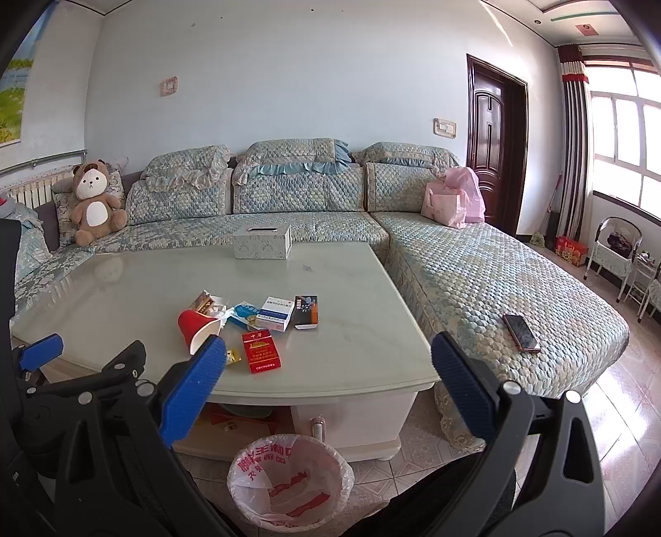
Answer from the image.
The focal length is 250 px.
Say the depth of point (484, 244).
1.20m

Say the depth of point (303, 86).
1.71m

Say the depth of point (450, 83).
1.78m

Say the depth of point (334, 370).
0.42m

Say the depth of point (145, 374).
0.36m

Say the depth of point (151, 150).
1.71m

